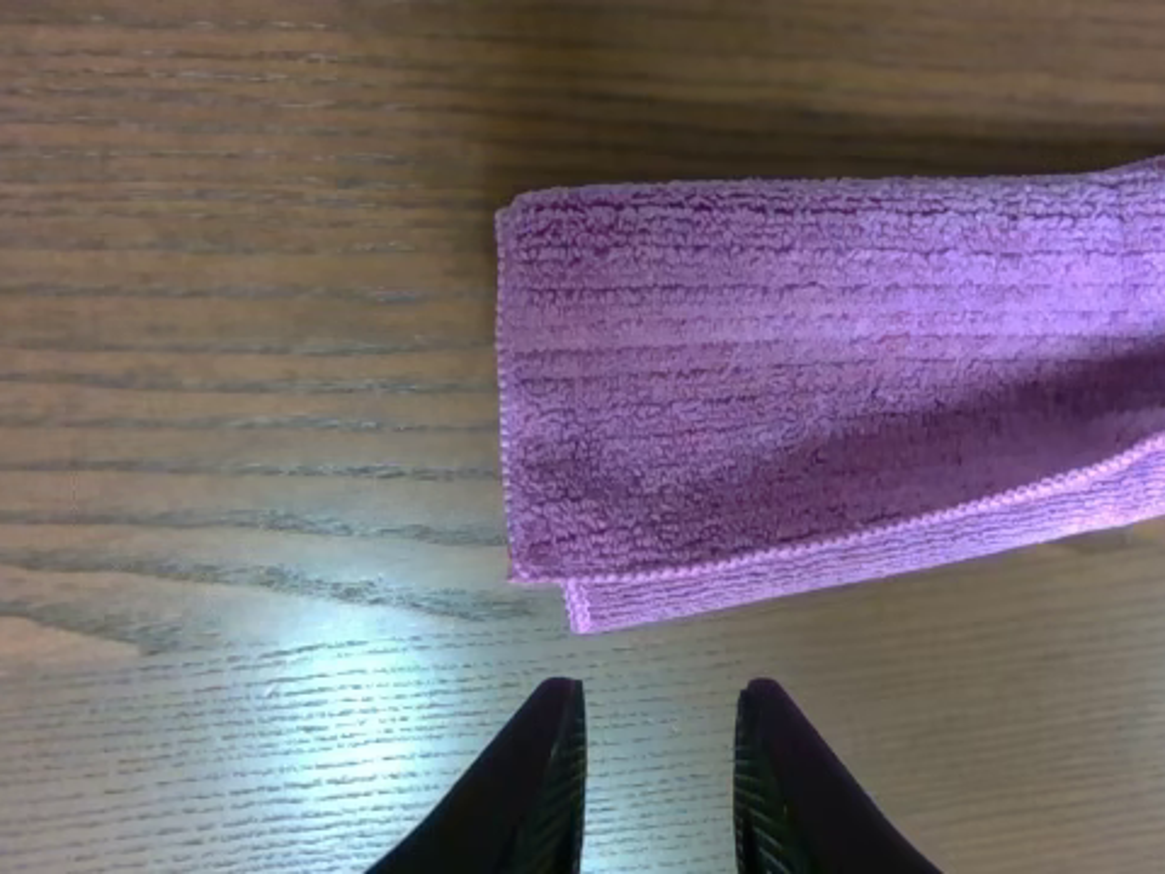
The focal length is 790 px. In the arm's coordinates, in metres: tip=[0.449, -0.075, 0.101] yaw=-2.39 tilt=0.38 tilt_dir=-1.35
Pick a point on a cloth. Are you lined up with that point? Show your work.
Cloth: at (855, 379)
Where the gripper would land: (574, 538)
Error right in the image ~ 0.067 m
Error up in the image ~ 0.036 m
Image right, in the arm's axes = (cos(yaw), sin(yaw)) = (cos(-2.39), sin(-2.39)) = (-0.731, -0.683)
Image up, in the arm's axes = (-sin(yaw), cos(yaw)) = (0.683, -0.731)
Move = error right * image right + error up * image up = 0.067 * (-0.731, -0.683) + 0.036 * (0.683, -0.731) = (-0.024, -0.072) m
Goal = tip + move = (0.449, -0.075) + (-0.024, -0.072) = (0.425, -0.147) m
Length of the move = sqrt((-0.024)**2 + (-0.072)**2) = 0.076 m
Lined up (within 0.02 m)? 0.076 >= 0.02, so no
